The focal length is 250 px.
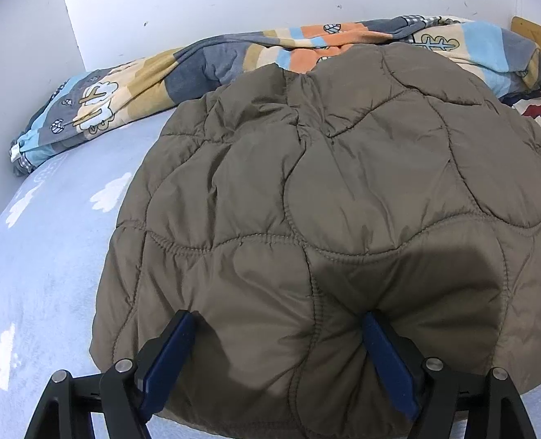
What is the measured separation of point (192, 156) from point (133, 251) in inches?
3.15

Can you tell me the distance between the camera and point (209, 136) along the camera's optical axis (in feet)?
0.61

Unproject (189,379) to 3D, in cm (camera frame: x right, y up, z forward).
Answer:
(-4.0, -7.5, 9.8)

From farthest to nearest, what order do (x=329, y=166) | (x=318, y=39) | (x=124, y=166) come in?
(x=318, y=39) → (x=124, y=166) → (x=329, y=166)

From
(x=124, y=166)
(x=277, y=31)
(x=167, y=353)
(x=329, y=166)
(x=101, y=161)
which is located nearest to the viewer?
(x=167, y=353)

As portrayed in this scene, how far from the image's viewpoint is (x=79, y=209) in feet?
1.00

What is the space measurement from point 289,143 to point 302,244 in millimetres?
66

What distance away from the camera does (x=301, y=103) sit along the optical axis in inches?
6.88

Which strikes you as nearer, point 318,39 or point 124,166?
point 124,166

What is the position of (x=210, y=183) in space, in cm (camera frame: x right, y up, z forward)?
(-3.7, 2.3, 15.3)

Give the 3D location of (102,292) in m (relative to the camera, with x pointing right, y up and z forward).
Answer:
(-0.106, -0.043, 0.127)

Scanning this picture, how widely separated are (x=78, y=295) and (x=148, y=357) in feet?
0.68

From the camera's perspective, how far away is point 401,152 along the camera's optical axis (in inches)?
4.65

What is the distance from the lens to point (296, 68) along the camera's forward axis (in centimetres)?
42.7

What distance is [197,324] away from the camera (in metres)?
0.11

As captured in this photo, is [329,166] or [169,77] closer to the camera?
[329,166]

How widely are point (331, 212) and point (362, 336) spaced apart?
59 mm

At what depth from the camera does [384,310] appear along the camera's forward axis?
0.10 metres

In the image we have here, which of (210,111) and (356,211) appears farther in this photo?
(210,111)

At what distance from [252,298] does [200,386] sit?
0.05 m

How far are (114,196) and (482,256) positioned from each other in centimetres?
38.6

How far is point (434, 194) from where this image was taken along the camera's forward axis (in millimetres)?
98

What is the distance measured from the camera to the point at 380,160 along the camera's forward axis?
12.0 cm
